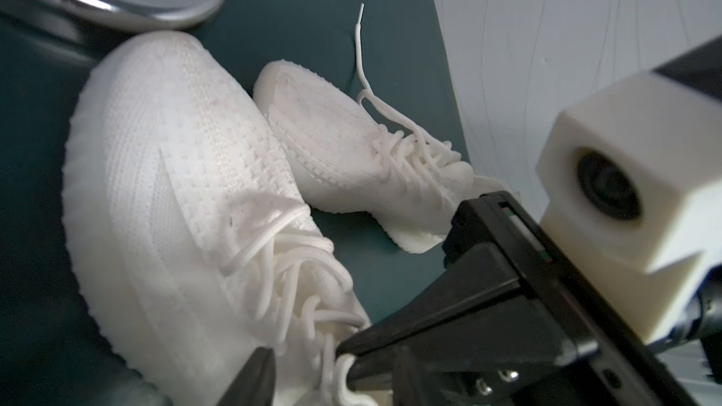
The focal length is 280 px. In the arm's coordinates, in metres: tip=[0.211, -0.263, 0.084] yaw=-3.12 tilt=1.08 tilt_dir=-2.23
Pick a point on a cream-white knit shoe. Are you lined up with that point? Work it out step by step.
Cream-white knit shoe: at (177, 178)
Going straight down, the gripper lands at: (288, 356)
Gap right in the image ≈ -0.041 m
Gap up in the image ≈ 0.062 m
Image right, in the arm's axes = (cos(yaw), sin(yaw)) = (cos(-3.12), sin(-3.12)) = (-1.000, -0.022)
Image up, in the arm's axes = (-sin(yaw), cos(yaw)) = (0.022, -1.000)
Move = gap right · image right + gap up · image up = -0.041 · (-1.000, -0.022) + 0.062 · (0.022, -1.000) = (0.042, -0.061) m
New position = tip + move = (0.211, -0.263) + (0.042, -0.061) = (0.253, -0.324) m
Distance to move = √(0.042² + (-0.061)²) = 0.074 m
Lined up (within 0.02 m)? 0.074 ≥ 0.02, so no
